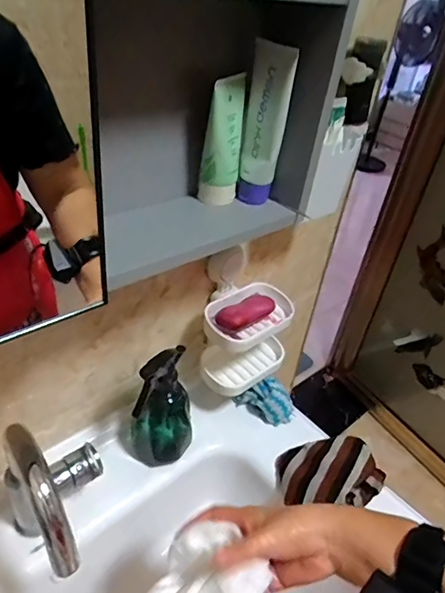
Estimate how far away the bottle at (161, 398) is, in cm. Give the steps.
Opposite edges: (158, 353), (168, 464)
Physical span ≈ 15.1 cm
Span in the image = √((168 − 158)² + (464 − 353)²) = 111 px
Focal length ≈ 460 px
Distance = focal length × physical span ÷ span in the image = 460 × 15.1 ÷ 111 = 62.6 cm
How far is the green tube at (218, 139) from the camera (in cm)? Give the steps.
Opposite edges: (228, 76), (215, 205)
Physical span ≈ 14.3 cm
Span in the image = √((228 − 215)² + (205 − 76)²) = 130 px
Distance = focal length × physical span ÷ span in the image = 460 × 14.3 ÷ 130 = 50.6 cm
